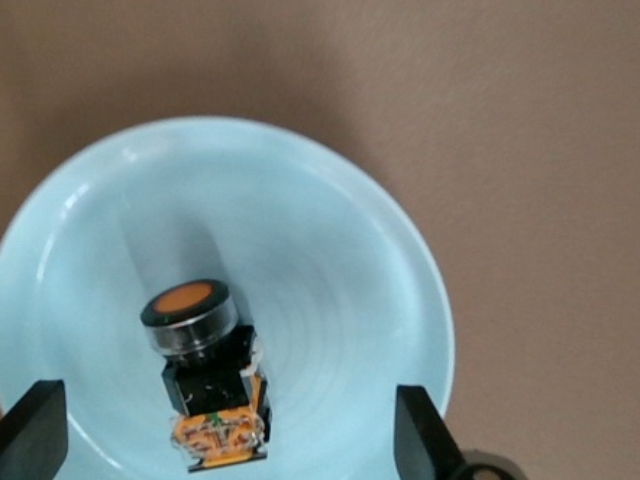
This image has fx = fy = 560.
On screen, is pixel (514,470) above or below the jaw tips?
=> below
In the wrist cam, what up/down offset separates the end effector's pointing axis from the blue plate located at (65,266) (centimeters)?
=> up by 2.2 centimeters
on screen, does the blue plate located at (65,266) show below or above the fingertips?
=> above
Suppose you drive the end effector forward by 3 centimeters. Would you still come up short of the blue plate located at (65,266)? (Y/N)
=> Y
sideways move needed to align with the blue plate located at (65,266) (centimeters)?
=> left by 7.3 centimeters
